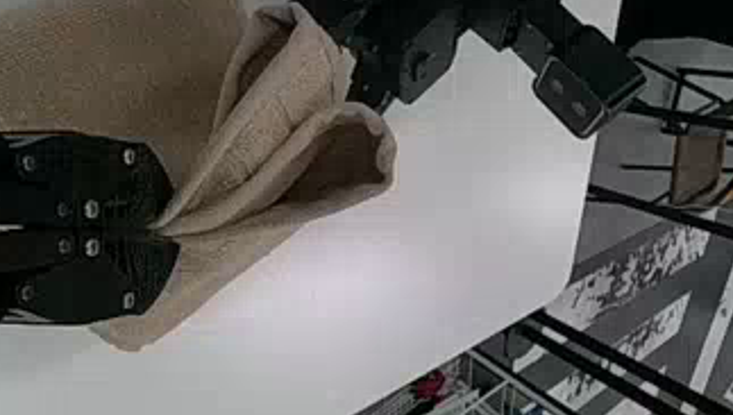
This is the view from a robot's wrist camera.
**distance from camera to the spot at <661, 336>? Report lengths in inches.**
Around 152.2 in

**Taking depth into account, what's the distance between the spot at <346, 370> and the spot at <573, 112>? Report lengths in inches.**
Around 14.3 in

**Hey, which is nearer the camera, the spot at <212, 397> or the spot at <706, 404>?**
The spot at <212, 397>

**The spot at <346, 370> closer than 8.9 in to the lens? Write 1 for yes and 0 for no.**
0

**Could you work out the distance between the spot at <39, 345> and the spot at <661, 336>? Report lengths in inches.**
Around 174.4 in

